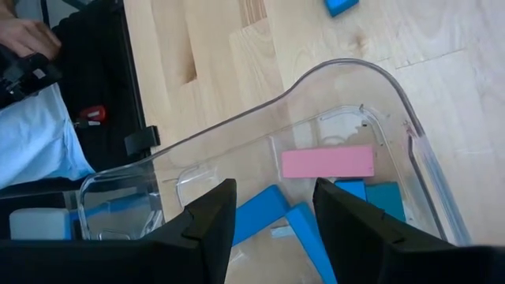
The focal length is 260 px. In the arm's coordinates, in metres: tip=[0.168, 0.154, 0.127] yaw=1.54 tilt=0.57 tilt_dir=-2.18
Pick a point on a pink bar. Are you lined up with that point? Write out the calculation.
Pink bar: at (327, 161)
Where the gripper would land: (335, 159)
Gap right in the image ≈ -0.006 m
Gap up in the image ≈ -0.002 m
Image right, in the arm's axes = (cos(yaw), sin(yaw)) = (cos(1.54), sin(1.54)) = (0.031, 1.000)
Image up, in the arm's axes = (-sin(yaw), cos(yaw)) = (-1.000, 0.031)
Move = gap right × image right + gap up × image up = -0.006 × (0.031, 1.000) + (-0.002) × (-1.000, 0.031) = (0.002, -0.006) m
Target = tip + move = (0.168, 0.154) + (0.002, -0.006) = (0.170, 0.148) m
Length of the move = √(0.002² + (-0.006)²) = 0.006 m
Lined up (within 0.02 m)? 0.006 < 0.02, so yes
